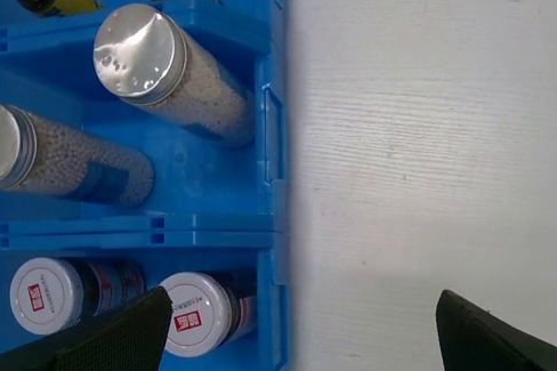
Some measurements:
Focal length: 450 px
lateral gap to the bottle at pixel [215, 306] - Left: 2.7 inches.
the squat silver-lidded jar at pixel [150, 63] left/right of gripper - Left.
